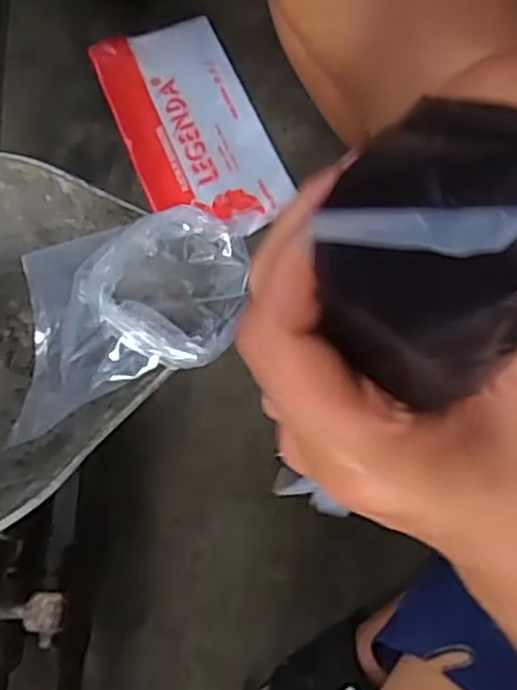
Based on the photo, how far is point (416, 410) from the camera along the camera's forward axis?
0.607 ft

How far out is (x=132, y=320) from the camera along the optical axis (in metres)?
0.414

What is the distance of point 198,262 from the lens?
45.8 centimetres

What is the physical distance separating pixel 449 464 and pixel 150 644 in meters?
0.563

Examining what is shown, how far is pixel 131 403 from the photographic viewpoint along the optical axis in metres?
0.439

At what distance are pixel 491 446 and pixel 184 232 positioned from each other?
0.294 m

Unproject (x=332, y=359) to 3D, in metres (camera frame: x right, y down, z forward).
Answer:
(0.019, 0.002, 0.178)

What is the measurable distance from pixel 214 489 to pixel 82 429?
0.186 m

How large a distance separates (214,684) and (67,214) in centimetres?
42.0

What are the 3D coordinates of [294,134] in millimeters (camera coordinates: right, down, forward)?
(45, -261, 834)

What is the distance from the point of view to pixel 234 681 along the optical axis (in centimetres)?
68.0

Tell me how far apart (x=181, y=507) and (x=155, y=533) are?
0.099 feet

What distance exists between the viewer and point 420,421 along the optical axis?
0.185m

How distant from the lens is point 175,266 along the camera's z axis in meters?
0.469

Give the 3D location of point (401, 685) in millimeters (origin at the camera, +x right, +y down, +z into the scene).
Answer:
(76, 166, 398)

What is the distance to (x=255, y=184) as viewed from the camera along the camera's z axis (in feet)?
2.604

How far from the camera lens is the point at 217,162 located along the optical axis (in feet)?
2.636
